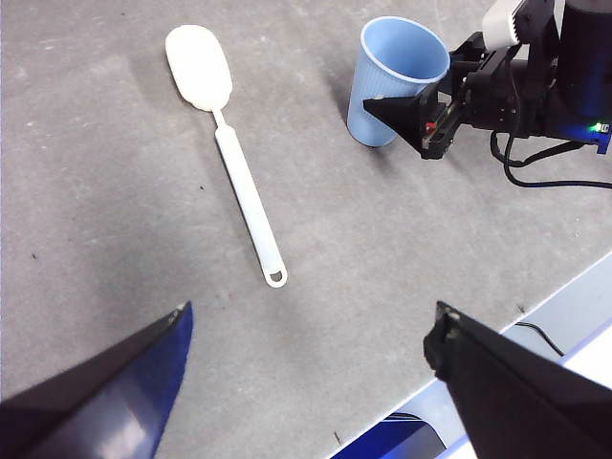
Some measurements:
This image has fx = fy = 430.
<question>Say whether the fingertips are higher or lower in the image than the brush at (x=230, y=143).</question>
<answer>lower</answer>
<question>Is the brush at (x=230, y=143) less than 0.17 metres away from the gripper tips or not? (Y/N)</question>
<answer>N</answer>
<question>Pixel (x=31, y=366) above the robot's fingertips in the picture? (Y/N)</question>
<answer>N</answer>
